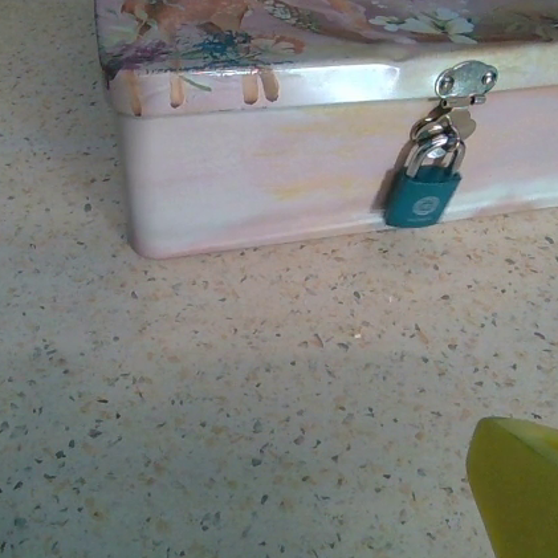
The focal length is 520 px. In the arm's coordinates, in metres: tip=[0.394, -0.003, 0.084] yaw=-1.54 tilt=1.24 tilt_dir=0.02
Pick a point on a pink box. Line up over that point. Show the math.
Pink box: at (275, 65)
Where the gripper would land: (204, 554)
Offset right in the image ≈ 0.020 m
Offset up in the image ≈ 0.116 m
Image right, in the arm's axes = (cos(yaw), sin(yaw)) = (cos(-1.54), sin(-1.54)) = (0.031, -1.000)
Image up, in the arm's axes = (-sin(yaw), cos(yaw)) = (1.000, 0.031)
Move = offset right · image right + offset up · image up = 0.020 · (0.031, -1.000) + 0.116 · (1.000, 0.031) = (0.117, -0.016) m
Goal = tip + move = (0.394, -0.003) + (0.117, -0.016) = (0.511, -0.019) m
Distance to move = √(0.117² + (-0.016)²) = 0.118 m
Lined up already (within 0.02 m)? 0.118 ≥ 0.02, so no
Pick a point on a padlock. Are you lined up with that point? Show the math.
Padlock: at (424, 187)
Where the gripper would land: (204, 554)
Offset right in the image ≈ 0.085 m
Offset up in the image ≈ 0.120 m
Image right, in the arm's axes = (cos(yaw), sin(yaw)) = (cos(-1.54), sin(-1.54)) = (0.031, -1.000)
Image up, in the arm's axes = (-sin(yaw), cos(yaw)) = (1.000, 0.031)
Move = offset right · image right + offset up · image up = 0.085 · (0.031, -1.000) + 0.120 · (1.000, 0.031) = (0.123, -0.081) m
Goal = tip + move = (0.394, -0.003) + (0.123, -0.081) = (0.517, -0.084) m
Distance to move = √(0.123² + (-0.081)²) = 0.147 m
Lined up (within 0.02 m)? 0.147 ≥ 0.02, so no
